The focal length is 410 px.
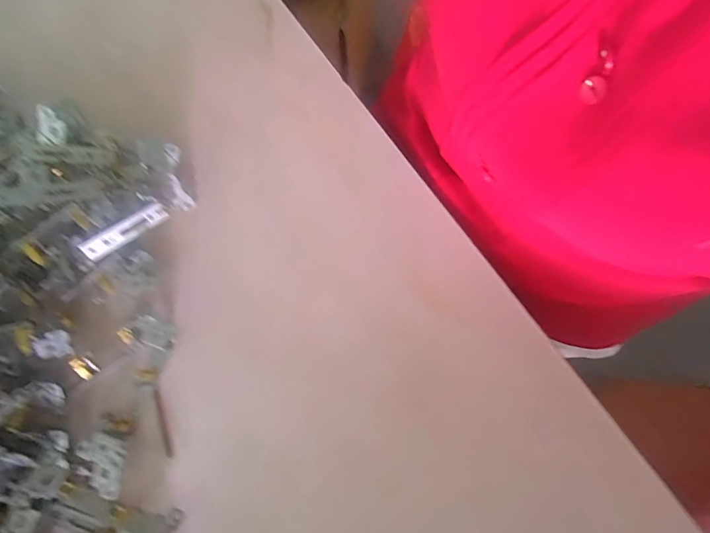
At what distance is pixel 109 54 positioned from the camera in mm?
540

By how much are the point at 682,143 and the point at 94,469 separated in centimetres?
39.3

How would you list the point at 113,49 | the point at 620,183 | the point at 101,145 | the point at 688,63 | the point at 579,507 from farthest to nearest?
the point at 113,49
the point at 579,507
the point at 101,145
the point at 620,183
the point at 688,63

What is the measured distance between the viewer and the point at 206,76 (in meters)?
0.37

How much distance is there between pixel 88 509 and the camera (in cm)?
30.4

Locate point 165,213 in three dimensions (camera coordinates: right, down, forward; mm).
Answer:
(-149, -41, 320)

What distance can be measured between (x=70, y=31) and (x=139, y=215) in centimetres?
36.3

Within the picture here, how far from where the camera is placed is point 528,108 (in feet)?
0.68

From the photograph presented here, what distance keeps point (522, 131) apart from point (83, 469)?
0.36 metres

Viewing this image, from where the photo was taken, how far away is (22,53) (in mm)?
488

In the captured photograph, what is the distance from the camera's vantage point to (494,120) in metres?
0.22

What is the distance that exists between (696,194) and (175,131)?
1.205 ft

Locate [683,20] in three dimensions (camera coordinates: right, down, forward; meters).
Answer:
(0.128, -0.096, 0.159)

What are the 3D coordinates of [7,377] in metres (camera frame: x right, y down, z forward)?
(-0.255, 0.082, 0.299)

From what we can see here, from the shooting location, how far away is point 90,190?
301mm

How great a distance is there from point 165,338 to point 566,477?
44.2cm

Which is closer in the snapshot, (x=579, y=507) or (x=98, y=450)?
(x=98, y=450)

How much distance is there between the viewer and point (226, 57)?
38.0cm

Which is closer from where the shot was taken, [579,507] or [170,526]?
[170,526]

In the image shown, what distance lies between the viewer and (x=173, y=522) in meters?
0.29

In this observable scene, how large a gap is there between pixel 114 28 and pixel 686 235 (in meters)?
0.65

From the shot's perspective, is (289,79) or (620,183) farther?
(289,79)

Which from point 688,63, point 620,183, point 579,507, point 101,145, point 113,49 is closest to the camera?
point 688,63
